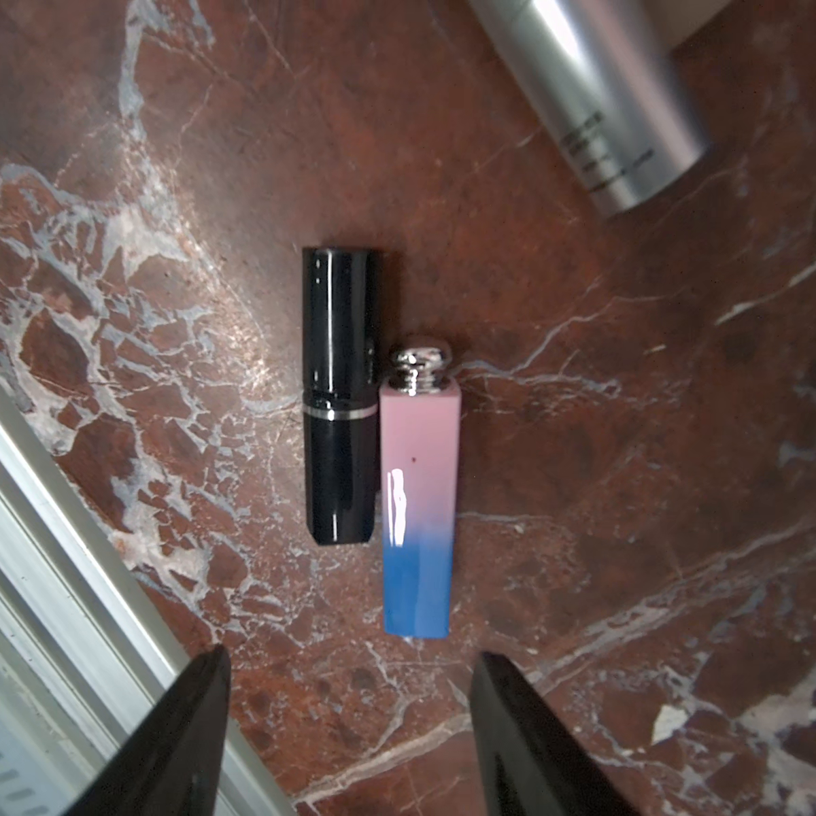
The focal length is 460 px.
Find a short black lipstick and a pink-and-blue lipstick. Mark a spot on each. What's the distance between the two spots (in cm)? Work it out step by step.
Short black lipstick: pixel (339, 396), depth ≈ 11.7 cm
Pink-and-blue lipstick: pixel (419, 488), depth ≈ 12.0 cm
Offset across the image ≈ 3.1 cm
Depth offset = 12.0 - 11.7 = 0.3 cm
Total distance = √(offset across the image² + depth offset²) = √(3.1² + 0.3²) = 3.1 cm
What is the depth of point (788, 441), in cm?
12.4
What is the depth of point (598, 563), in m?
0.142
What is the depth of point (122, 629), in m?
0.174
